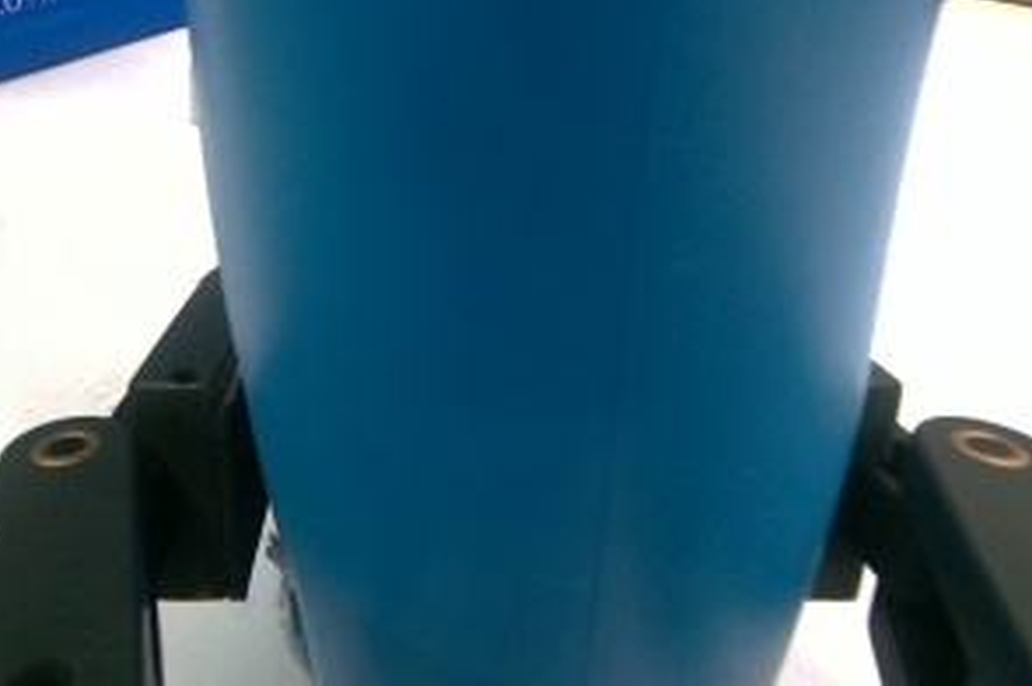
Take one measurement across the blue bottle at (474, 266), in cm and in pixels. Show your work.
True size ≈ 5.1 cm
Edge pixels: (222, 266), (883, 266)
Apparent size = 883 - 222 = 661 px
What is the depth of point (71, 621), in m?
0.051
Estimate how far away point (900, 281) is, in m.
0.220
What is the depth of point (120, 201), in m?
0.280
